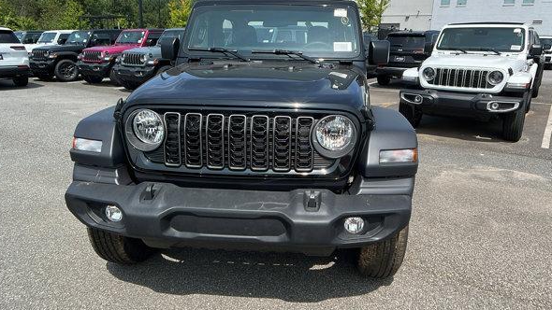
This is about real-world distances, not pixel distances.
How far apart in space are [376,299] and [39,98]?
1131 centimetres

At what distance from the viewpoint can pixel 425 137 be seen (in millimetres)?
7202

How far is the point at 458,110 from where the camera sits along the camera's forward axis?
6877 millimetres

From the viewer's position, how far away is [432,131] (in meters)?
7.71

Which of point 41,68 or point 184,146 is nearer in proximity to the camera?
point 184,146

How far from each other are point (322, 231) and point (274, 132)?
0.59 m

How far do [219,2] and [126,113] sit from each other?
1.83 metres

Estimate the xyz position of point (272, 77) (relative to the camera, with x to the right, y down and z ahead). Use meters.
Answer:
(-0.02, -0.49, 2.72)

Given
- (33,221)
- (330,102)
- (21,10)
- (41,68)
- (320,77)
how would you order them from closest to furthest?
(330,102) → (320,77) → (33,221) → (41,68) → (21,10)

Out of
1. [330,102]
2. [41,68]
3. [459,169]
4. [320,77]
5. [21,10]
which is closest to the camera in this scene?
[330,102]

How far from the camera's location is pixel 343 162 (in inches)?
94.6

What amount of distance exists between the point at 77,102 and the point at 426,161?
864 cm

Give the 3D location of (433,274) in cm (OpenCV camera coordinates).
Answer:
(110, 83, 300)

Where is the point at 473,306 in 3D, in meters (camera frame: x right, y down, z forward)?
(1.21, 0.93, 2.64)

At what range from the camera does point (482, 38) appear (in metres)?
7.89

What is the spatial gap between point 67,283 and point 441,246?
2741 mm

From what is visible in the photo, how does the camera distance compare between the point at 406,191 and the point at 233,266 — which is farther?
the point at 233,266

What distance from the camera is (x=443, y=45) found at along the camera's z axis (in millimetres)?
8269

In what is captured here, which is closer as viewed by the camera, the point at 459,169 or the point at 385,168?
the point at 385,168

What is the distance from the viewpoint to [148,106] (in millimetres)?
2436

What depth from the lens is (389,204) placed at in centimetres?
228

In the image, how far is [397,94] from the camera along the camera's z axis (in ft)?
39.5

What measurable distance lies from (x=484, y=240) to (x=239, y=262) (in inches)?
78.7
